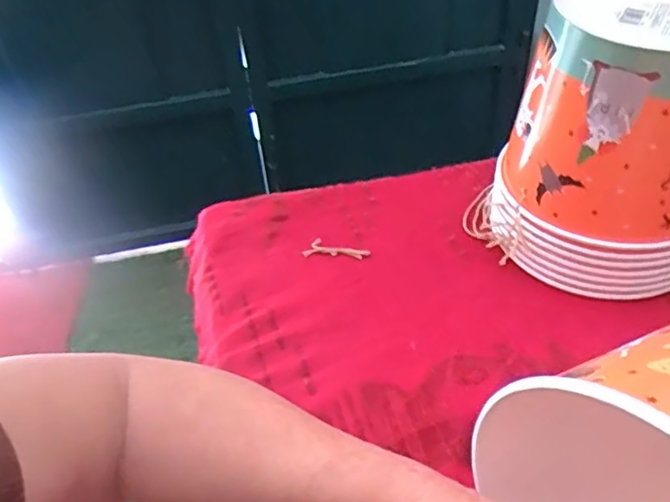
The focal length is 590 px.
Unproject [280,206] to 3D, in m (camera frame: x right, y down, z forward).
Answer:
(-0.051, -0.041, 0.543)

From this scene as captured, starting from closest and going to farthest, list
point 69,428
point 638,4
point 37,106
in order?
1. point 69,428
2. point 638,4
3. point 37,106

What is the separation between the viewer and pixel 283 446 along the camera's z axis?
0.954ft

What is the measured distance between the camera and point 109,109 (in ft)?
5.75

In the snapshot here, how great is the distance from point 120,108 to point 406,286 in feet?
5.07

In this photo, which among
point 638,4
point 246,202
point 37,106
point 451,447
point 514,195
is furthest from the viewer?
point 37,106

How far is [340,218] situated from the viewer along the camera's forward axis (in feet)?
1.67

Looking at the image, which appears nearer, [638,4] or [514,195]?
[638,4]

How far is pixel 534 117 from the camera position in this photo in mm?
419

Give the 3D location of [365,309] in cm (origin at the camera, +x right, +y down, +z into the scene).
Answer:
(2.3, 4.4, 43.9)

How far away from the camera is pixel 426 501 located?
26.3 centimetres

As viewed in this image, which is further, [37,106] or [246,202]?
[37,106]

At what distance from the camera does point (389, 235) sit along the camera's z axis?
50.0cm

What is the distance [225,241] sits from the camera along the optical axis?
19.95 inches

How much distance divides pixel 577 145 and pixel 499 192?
0.10 metres

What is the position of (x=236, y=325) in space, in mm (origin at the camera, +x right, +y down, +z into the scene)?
(-74, 56, 441)

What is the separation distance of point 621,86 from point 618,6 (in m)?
0.08

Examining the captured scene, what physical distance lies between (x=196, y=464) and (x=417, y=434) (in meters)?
0.14

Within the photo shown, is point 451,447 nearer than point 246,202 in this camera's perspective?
Yes

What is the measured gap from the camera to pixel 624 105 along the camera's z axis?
35.1 centimetres

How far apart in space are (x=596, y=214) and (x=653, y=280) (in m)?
0.08

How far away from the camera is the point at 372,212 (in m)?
0.52

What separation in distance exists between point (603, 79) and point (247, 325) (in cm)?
29.0
